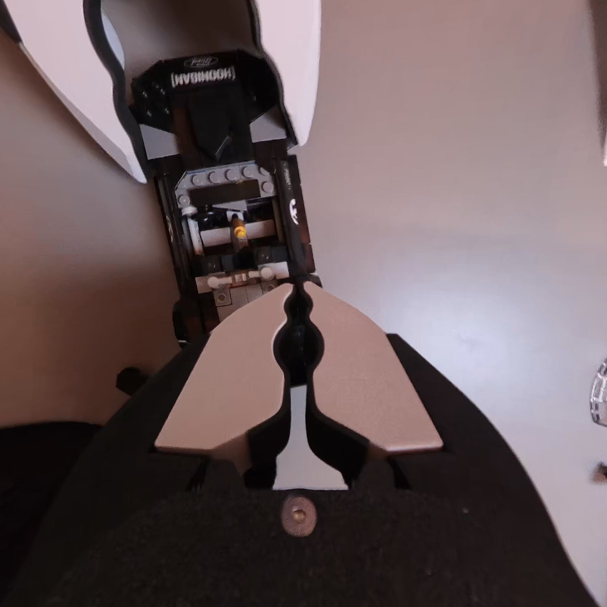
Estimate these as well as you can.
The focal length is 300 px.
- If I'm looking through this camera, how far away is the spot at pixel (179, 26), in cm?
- Roughly 15.5 cm.
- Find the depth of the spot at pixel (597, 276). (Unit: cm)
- Its depth is about 19.1 cm.
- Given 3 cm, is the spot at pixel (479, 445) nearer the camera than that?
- No.
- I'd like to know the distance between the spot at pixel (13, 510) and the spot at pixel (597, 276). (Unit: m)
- They're about 0.363 m apart.
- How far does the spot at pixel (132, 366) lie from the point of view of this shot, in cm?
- About 17.3 cm.
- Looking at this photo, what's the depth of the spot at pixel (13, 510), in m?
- 0.156 m from the camera.
